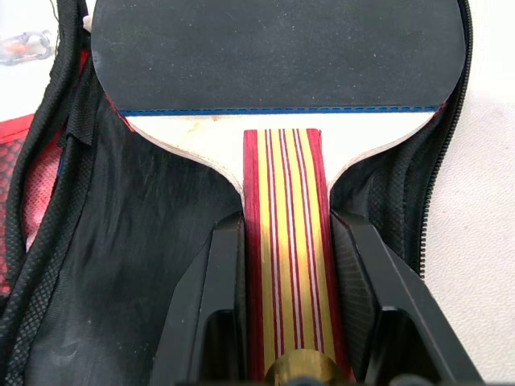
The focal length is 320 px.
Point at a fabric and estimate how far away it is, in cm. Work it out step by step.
Position in the image: (294, 310)
Edges: (249, 255), (331, 251)
Size in pixels = sqrt((331 - 249)**2 + (255 - 251)**2) = 82 px
Physical size ~ 2.1 cm
Distance from the camera = focal length * physical size / size in pixels = 320 * 2.1 / 82 = 8.2 cm
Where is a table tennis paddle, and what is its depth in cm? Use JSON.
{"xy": [278, 92], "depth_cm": 11.6}
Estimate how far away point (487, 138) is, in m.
0.14
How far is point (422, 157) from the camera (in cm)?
12.2
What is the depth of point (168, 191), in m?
0.13
